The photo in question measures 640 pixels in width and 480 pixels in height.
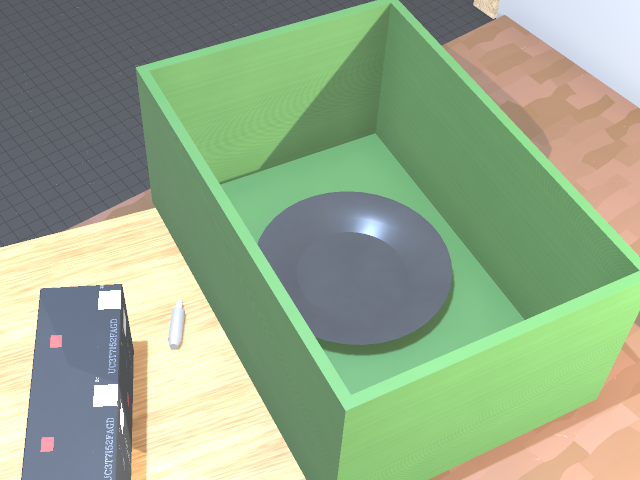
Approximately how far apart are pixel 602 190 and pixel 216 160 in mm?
399

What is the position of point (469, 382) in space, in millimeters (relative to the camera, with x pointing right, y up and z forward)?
(106, -101, 686)

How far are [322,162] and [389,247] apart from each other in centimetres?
13.4

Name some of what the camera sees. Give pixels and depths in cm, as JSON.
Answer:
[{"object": "plug", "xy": [176, 325], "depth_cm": 85.5}]

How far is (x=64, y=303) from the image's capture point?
763mm

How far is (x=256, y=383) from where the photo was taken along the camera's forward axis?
0.821 m

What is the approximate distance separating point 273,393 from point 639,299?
29.2 cm

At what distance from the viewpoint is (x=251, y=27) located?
8.768ft

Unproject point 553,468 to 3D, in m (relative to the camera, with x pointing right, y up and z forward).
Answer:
(0.191, -0.187, 0.793)

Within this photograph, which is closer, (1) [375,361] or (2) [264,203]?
(1) [375,361]

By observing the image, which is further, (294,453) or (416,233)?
(416,233)

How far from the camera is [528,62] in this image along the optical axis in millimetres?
1141

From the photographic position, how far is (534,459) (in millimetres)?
798

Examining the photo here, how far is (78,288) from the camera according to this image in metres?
0.773

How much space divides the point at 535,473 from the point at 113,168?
1681mm

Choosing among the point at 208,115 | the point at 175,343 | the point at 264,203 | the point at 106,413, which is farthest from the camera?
the point at 264,203

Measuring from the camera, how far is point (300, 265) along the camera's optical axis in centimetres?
91.4

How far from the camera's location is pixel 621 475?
2.598ft
